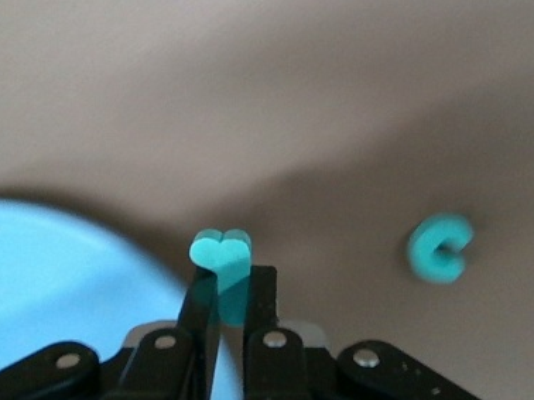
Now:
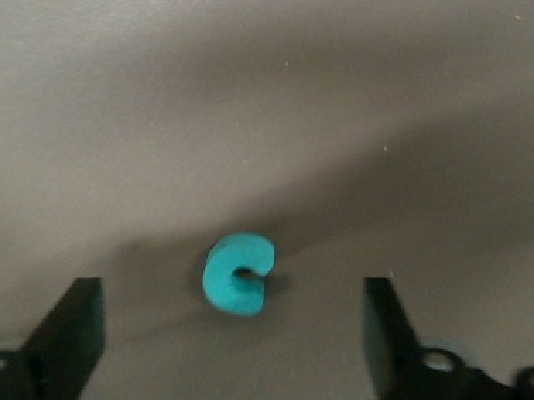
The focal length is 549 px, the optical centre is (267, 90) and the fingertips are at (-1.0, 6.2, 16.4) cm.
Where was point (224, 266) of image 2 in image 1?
[428, 244]
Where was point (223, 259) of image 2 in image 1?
[428, 238]
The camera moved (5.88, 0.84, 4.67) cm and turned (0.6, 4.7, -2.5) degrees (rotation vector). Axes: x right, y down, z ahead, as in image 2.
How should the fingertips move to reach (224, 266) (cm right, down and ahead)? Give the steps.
Match in image 1: (428, 244)
Lens distortion: small
Corrected for the turn = (428, 244) rotated by (-0.6, -4.7, 2.5) degrees = (374, 253)
Disparity in x = 374 - 224 = 150 px
Pixels from centre = 374 - 267 = 107 px
Depth = (focal length * move right - pixels from centre * move ahead) / disparity = (549 * 5.88 - 107 * 4.67) / 150 = (3228.12 - 499.69) / 150 = 2728.43 / 150 = 18.2 cm
Right of the camera = (x - centre x) * depth / focal length = (224 - 267) * 18.2 / 549 = -1.4 cm
Down from the camera = (y - centre y) * depth / focal length = (266 - 90) * 18.2 / 549 = 5.8 cm
Offset = (right, down, depth) - fingertips = (-1.4, 5.8, 18.2) - (-1.0, 6.2, 16.4) = (-0.4, -0.4, 1.8) cm
Would closing now pinch that exact spot? no
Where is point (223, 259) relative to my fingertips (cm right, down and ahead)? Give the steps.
Match in image 1: (428, 238)
Lens distortion: small
Corrected for the turn = (428, 238) rotated by (-0.6, -4.7, 2.5) degrees = (374, 247)
Disparity in x = 374 - 223 = 151 px
Pixels from centre = 374 - 267 = 107 px
Depth = (focal length * move right - pixels from centre * move ahead) / disparity = (549 * 5.88 - 107 * 4.67) / 151 = (3228.12 - 499.69) / 151 = 2728.43 / 151 = 18.1 cm
Right of the camera = (x - centre x) * depth / focal length = (223 - 267) * 18.1 / 549 = -1.5 cm
Down from the camera = (y - centre y) * depth / focal length = (259 - 90) * 18.1 / 549 = 5.6 cm
Offset = (right, down, depth) - fingertips = (-1.5, 5.6, 18.1) - (-1.0, 6.2, 16.4) = (-0.5, -0.6, 1.7) cm
Would closing now pinch that exact spot? no
